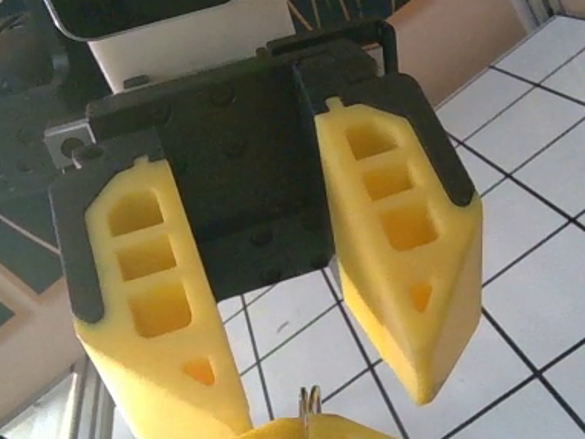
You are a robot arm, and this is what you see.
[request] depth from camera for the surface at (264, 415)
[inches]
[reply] 21.2 inches
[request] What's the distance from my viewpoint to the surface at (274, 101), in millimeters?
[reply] 155 millimeters
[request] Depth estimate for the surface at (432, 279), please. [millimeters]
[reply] 113 millimeters
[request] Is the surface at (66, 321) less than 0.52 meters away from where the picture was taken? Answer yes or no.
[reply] No
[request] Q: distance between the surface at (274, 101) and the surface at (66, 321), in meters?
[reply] 0.764 meters
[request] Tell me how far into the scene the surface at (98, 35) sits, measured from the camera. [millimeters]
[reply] 132 millimeters
